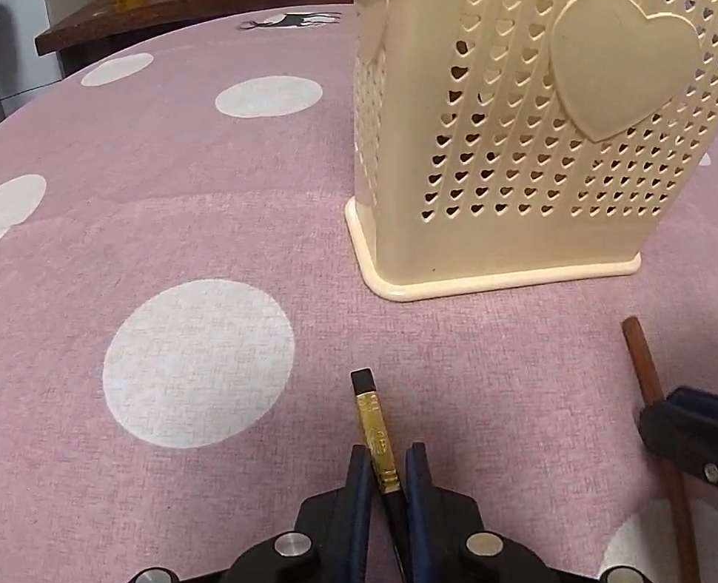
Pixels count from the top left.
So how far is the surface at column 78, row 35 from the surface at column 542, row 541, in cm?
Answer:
Around 84.1 cm.
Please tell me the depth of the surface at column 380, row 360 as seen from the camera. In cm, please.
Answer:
Around 15.2 cm.
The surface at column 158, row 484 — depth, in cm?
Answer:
Around 11.9 cm.
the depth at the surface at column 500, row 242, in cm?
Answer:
Around 15.9 cm.
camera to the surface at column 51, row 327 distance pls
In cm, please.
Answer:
Around 15.6 cm.
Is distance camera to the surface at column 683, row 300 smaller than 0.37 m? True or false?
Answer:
True.
